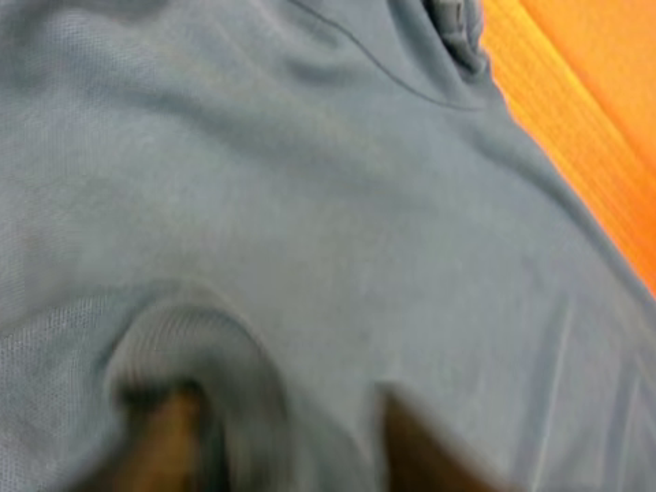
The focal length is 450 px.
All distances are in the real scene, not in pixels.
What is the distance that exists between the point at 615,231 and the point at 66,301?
452 millimetres

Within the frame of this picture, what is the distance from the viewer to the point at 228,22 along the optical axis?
19.5 cm

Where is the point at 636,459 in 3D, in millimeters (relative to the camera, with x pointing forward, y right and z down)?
(378, 248, 173)

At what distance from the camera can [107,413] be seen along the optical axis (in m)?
0.138

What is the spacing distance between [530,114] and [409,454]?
356 millimetres

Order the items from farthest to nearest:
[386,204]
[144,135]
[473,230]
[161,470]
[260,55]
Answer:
[473,230] > [386,204] > [260,55] > [144,135] > [161,470]

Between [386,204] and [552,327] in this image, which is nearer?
[386,204]

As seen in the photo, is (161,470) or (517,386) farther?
(517,386)

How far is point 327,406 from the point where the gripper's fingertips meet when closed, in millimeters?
105

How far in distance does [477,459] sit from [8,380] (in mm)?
236

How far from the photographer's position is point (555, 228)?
353mm

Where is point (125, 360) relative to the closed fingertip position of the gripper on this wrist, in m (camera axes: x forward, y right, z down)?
(0.046, -0.058, 0.004)

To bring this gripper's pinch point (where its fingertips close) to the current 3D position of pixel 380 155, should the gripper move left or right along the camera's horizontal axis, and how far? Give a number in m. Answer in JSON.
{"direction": "right", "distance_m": 0.037}

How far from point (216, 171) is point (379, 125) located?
0.105 metres

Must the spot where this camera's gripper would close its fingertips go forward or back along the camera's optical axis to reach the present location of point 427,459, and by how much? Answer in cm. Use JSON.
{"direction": "back", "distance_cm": 3.1}

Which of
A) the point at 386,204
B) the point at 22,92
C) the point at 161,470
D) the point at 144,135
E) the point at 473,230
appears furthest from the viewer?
the point at 473,230

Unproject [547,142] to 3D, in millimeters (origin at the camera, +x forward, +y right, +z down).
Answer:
(369, 174, -82)

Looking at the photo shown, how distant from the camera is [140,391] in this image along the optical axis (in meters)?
0.144

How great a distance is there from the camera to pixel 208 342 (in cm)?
15.8

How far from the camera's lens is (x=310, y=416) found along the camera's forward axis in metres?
0.187

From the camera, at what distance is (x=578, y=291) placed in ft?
1.183

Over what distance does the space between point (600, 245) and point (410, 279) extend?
0.242 meters

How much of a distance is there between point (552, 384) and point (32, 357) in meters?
0.315

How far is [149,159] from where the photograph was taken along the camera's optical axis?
6.38 inches

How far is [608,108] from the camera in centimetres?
45.3

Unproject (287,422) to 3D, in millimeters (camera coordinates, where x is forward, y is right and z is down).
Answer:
(179, -17, 72)

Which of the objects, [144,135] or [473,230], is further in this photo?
[473,230]
